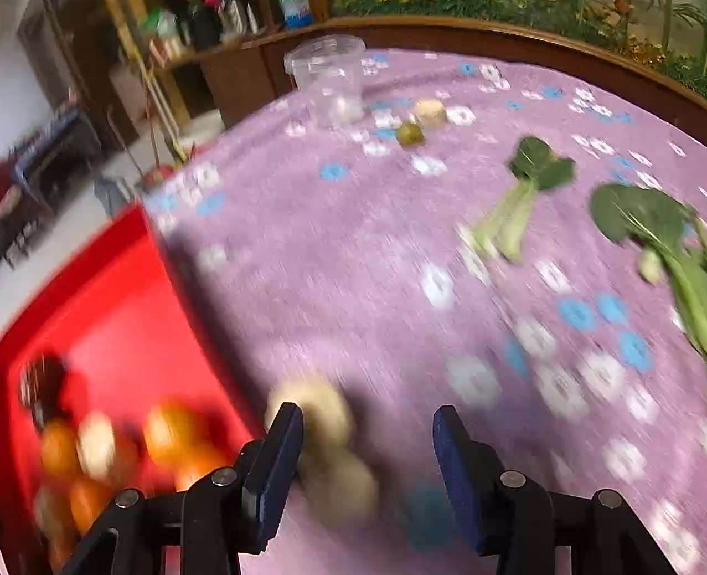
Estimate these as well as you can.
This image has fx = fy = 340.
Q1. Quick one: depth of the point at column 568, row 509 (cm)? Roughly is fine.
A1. 6 centimetres

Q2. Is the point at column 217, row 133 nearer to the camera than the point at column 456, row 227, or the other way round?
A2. The point at column 456, row 227

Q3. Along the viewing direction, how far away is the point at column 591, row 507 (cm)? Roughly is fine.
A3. 6 centimetres

